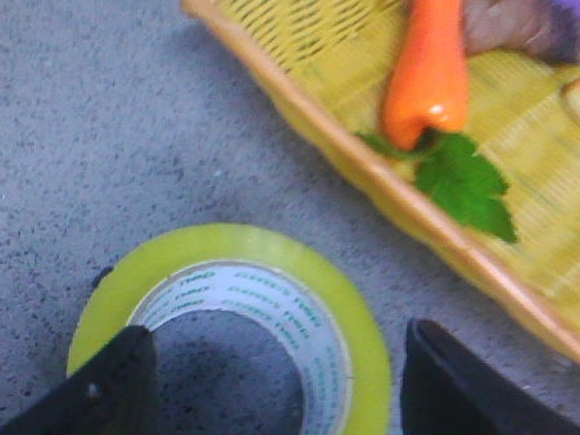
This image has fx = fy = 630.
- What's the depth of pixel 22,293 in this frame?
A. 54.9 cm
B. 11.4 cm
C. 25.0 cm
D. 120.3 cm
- C.
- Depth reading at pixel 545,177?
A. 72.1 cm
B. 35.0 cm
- B.
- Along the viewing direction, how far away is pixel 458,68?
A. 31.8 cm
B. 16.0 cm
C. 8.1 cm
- A.
